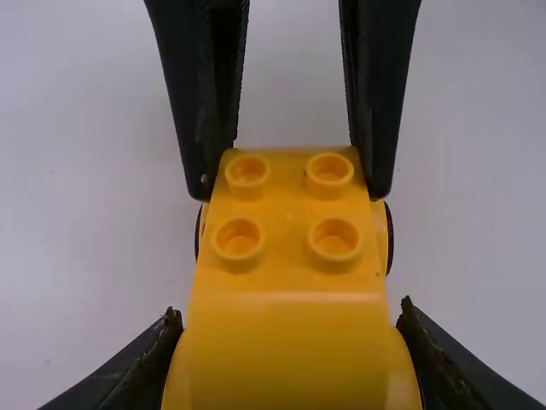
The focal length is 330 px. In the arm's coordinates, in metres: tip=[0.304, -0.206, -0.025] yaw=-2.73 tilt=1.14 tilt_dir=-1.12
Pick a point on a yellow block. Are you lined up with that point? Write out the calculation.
Yellow block: pixel (291, 330)
Going straight down, the gripper lands at: (282, 329)
Offset right in the image: about 0.005 m
Offset up in the image: about -0.013 m
Image right, in the arm's axes = (cos(yaw), sin(yaw)) = (cos(-2.73), sin(-2.73)) = (-0.916, -0.400)
Image up, in the arm's axes = (-sin(yaw), cos(yaw)) = (0.400, -0.916)
Move = offset right * image right + offset up * image up = 0.005 * (-0.916, -0.400) + (-0.013) * (0.400, -0.916) = (-0.010, 0.010) m
Goal = tip + move = (0.304, -0.206) + (-0.010, 0.010) = (0.294, -0.196) m
Distance to move = sqrt((-0.010)^2 + 0.010^2) = 0.014 m
Lined up (within 0.02 m)? 0.014 < 0.02, so yes
